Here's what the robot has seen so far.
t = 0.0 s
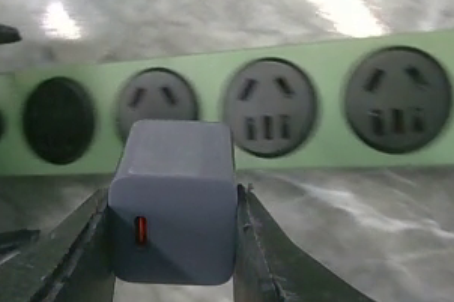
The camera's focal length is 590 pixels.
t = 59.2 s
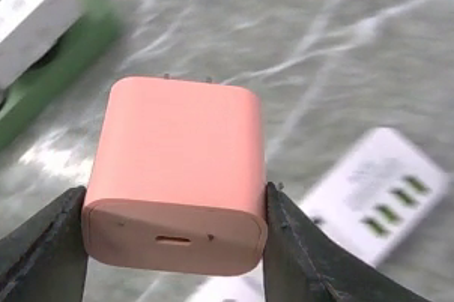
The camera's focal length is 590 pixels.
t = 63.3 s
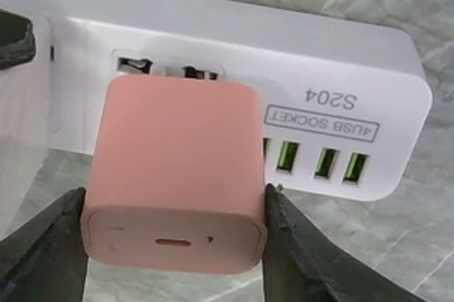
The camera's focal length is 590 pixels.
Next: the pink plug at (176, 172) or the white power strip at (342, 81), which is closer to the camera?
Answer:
The pink plug.
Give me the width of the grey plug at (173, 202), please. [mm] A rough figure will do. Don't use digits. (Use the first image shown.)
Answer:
Twenty-eight millimetres.
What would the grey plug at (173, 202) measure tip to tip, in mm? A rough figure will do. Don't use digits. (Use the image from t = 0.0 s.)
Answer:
Forty millimetres.
